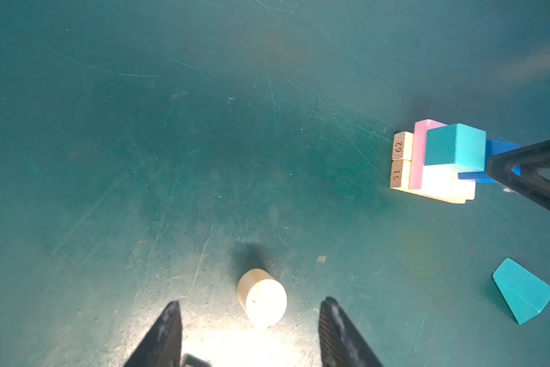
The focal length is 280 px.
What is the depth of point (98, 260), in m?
0.199
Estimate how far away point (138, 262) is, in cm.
20.5
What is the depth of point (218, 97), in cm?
23.1
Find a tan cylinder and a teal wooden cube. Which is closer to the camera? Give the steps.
Tan cylinder: at (262, 293), depth ≈ 19.5 cm
Teal wooden cube: at (528, 293), depth ≈ 27.0 cm
Comparison: 19.5 < 27.0
Closer to the camera: tan cylinder
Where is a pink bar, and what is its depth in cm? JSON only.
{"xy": [424, 126], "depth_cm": 25.1}
